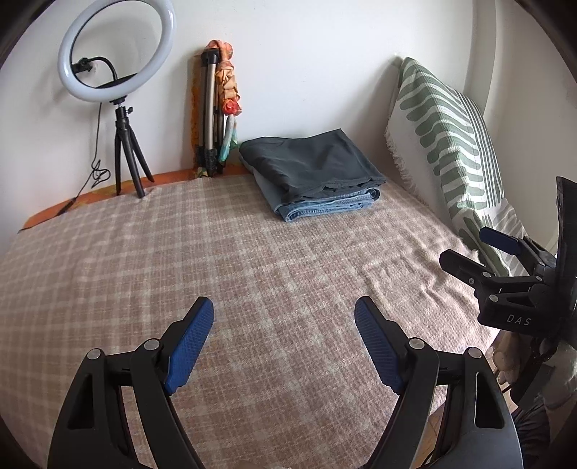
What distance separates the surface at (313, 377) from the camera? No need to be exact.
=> 8 inches
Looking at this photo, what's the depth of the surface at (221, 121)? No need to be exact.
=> 17 inches
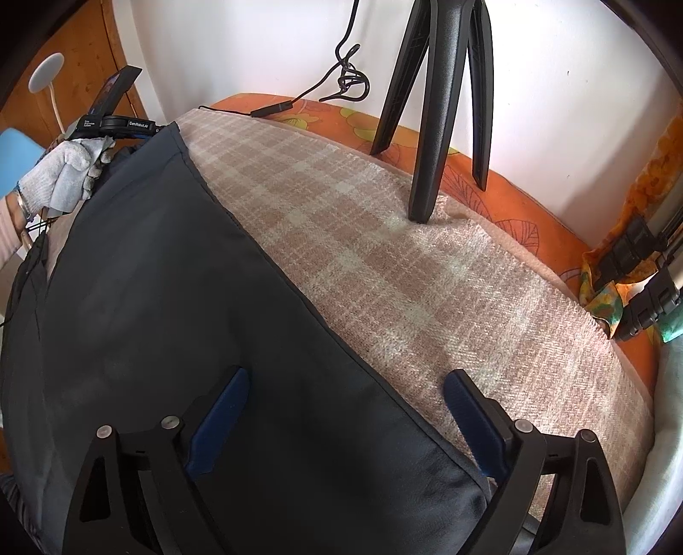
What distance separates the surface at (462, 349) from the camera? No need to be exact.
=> 3 inches
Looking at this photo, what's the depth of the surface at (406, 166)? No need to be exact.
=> 6 inches
